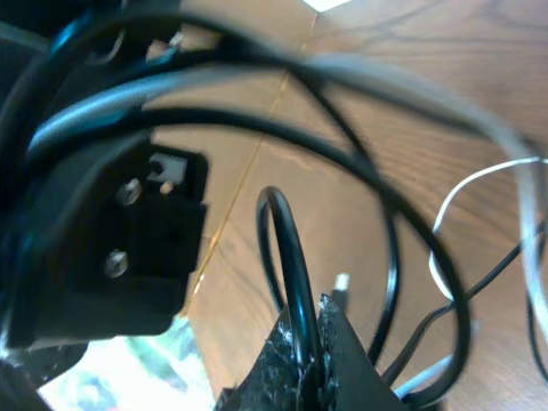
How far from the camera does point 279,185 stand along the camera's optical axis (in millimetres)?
732

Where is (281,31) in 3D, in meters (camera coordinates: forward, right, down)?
(0.845, 0.019, -0.399)

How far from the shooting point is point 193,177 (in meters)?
0.142

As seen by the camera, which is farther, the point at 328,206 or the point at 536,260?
the point at 328,206

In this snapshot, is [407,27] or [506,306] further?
[407,27]

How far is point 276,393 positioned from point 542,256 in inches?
11.87

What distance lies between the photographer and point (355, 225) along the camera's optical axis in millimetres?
493

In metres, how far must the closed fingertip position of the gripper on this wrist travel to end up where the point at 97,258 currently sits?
0.064

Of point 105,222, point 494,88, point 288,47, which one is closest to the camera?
point 105,222

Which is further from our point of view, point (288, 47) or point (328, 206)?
point (288, 47)

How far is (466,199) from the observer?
356mm

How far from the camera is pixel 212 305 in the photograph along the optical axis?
2.685 ft

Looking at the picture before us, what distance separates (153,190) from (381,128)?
0.437 meters

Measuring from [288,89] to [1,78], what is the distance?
2.569 ft

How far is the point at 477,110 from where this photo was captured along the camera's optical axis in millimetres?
378

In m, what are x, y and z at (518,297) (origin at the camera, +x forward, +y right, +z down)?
(0.283, 0.198, 0.074)

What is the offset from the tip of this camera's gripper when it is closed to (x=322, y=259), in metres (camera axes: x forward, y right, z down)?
(0.434, 0.063, 0.043)

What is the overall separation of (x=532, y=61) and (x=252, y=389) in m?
0.414

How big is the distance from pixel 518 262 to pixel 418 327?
11.5 cm

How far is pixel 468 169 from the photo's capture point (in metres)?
0.364

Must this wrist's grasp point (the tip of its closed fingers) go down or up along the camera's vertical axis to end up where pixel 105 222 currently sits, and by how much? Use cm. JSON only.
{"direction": "up", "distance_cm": 2.9}

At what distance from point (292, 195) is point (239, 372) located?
0.611 metres

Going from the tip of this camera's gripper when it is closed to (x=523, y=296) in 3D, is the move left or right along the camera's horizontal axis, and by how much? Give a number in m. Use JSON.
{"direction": "right", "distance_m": 0.193}

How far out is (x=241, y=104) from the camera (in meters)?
0.865

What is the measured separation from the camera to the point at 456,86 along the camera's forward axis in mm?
416

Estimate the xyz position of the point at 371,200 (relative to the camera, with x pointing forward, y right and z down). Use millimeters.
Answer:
(481, 129, -7)

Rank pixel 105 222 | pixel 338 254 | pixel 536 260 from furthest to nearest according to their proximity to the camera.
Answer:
1. pixel 338 254
2. pixel 536 260
3. pixel 105 222
